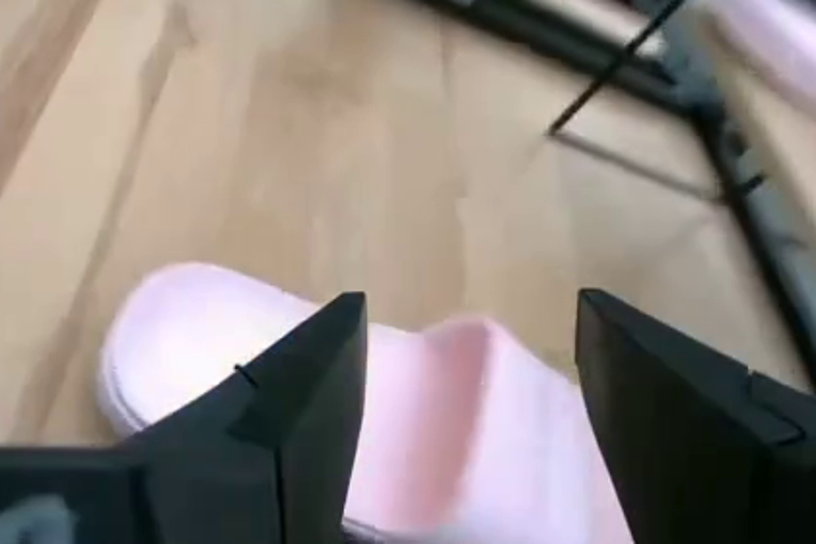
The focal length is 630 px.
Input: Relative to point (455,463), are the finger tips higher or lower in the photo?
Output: higher
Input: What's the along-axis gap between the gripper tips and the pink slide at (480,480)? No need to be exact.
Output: ~8 cm
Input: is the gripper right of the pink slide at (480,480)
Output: no
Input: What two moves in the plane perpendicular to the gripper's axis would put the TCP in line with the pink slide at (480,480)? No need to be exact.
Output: 2 cm to the right, 12 cm down
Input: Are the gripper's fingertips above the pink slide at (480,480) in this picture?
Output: yes
